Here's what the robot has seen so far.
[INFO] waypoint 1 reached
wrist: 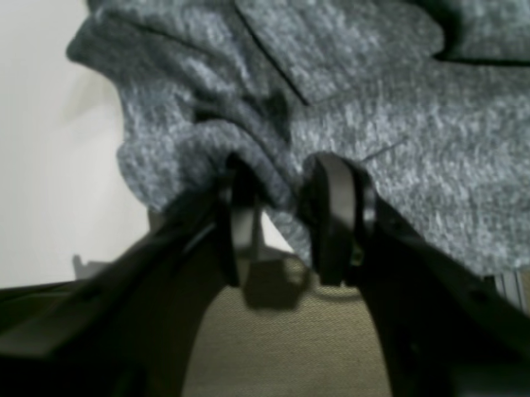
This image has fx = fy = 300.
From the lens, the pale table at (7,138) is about 0.140 metres away.
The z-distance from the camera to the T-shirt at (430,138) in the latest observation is 0.113 metres.
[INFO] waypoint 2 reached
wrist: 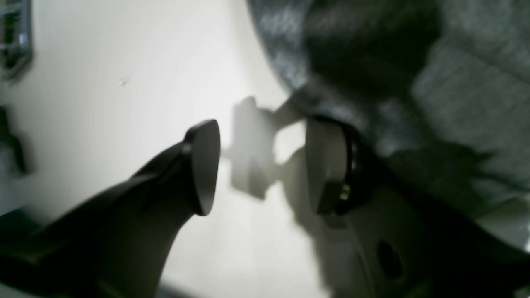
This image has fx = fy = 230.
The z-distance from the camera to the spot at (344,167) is 0.078 metres.
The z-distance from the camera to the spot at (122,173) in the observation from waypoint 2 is 0.237 metres.
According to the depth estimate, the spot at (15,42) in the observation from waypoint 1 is 0.131 metres from the camera.
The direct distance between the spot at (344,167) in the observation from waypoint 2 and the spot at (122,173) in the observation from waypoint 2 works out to 0.242 metres.
